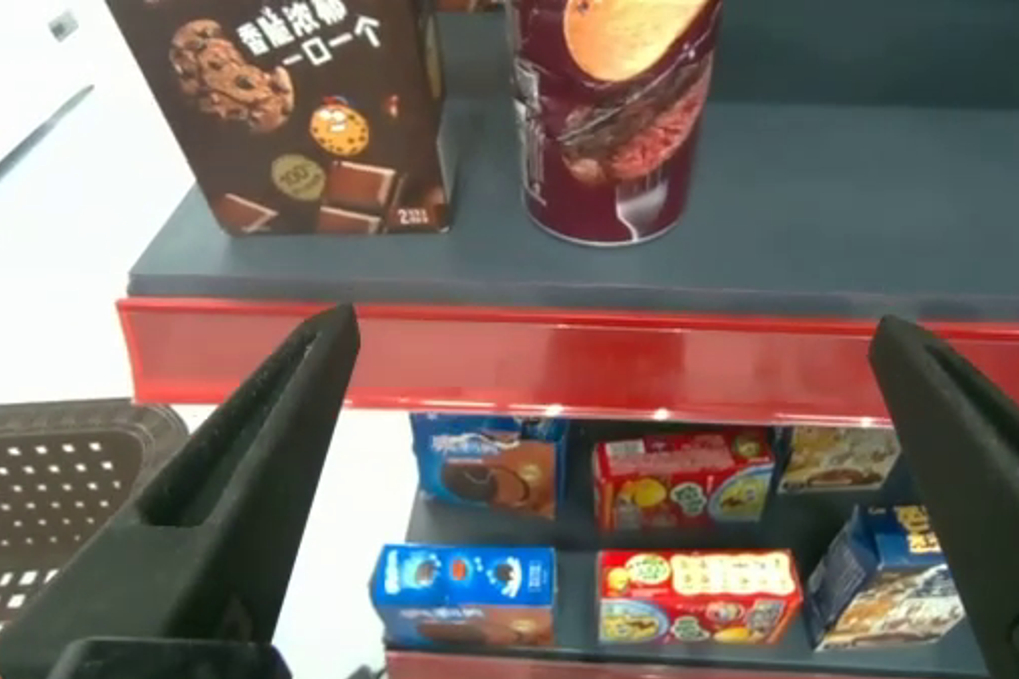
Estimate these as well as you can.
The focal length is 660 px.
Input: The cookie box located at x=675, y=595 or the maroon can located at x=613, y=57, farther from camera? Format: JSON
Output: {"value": "cookie box"}
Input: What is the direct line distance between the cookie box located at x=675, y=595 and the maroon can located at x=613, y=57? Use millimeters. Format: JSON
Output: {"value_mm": 400}
